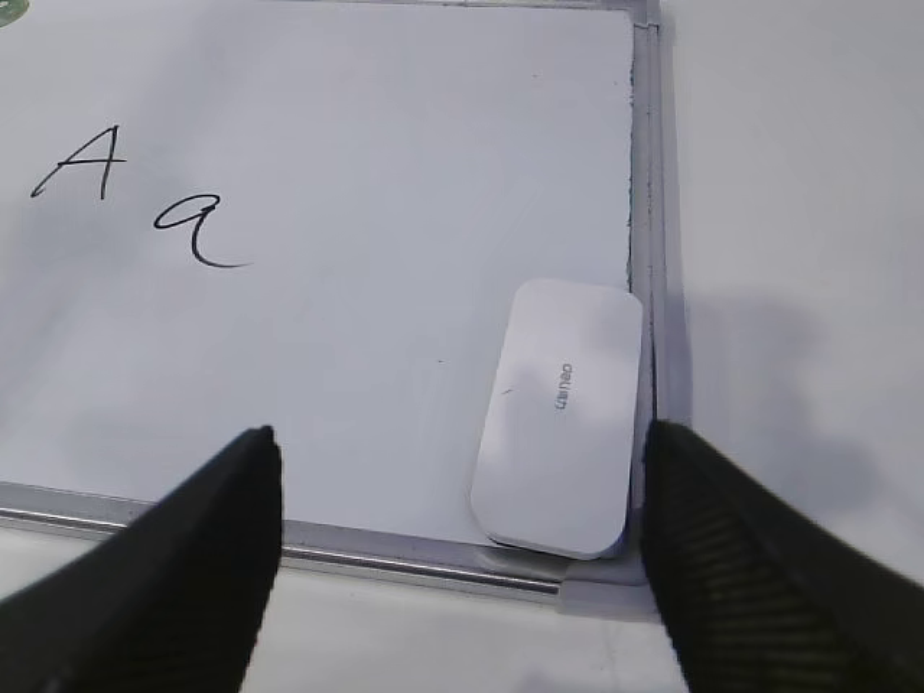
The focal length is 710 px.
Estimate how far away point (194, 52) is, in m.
0.530
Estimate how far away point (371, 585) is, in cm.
30.1
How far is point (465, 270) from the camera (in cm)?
39.3
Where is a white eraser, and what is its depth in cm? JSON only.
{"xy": [550, 484], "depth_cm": 28.9}
